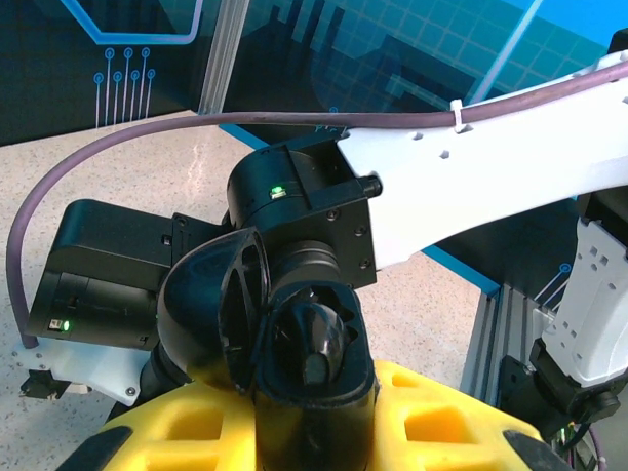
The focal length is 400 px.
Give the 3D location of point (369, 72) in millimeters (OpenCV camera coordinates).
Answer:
(104, -303, 744)

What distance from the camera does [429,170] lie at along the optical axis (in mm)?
180

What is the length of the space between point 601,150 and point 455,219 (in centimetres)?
7.9

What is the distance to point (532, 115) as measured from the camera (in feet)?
0.63

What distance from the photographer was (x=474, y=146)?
0.19m

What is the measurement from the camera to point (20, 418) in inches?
12.40

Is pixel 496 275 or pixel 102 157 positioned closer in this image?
pixel 102 157

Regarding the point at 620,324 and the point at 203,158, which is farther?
the point at 203,158

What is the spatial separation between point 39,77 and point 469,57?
26.01 inches

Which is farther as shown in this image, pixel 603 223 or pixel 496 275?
pixel 496 275

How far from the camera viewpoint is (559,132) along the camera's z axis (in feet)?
0.62

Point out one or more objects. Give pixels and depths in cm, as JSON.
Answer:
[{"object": "black round charging case", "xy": [310, 352], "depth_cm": 6.2}]

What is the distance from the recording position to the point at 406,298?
62.5cm

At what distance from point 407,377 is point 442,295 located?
2.056 ft

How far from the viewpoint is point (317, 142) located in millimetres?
207

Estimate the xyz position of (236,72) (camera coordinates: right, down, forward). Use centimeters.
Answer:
(-16.9, -35.5, 86.8)

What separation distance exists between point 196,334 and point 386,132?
0.536ft

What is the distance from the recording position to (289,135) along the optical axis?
868 millimetres
